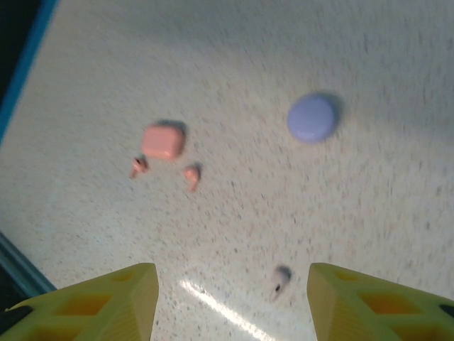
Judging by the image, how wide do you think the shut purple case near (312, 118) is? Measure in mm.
48
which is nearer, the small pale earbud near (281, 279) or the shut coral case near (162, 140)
small pale earbud
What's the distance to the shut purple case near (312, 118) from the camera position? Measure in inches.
10.8
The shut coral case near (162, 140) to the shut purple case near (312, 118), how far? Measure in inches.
7.3
